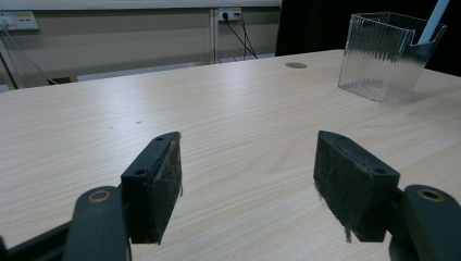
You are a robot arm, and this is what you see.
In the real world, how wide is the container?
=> About 125 millimetres.
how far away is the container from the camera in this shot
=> About 331 millimetres.
